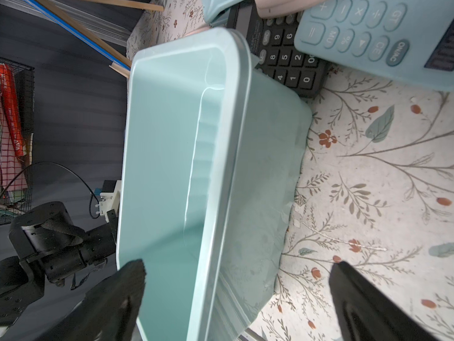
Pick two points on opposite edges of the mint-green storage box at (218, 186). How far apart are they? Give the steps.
Physical span ≈ 23.0 cm
Edges: (122, 179), (293, 192)
Span in pixels = √((293 − 122)² + (192 − 179)²) = 171 px
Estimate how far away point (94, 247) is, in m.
0.372
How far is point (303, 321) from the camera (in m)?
0.245
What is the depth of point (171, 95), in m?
0.295
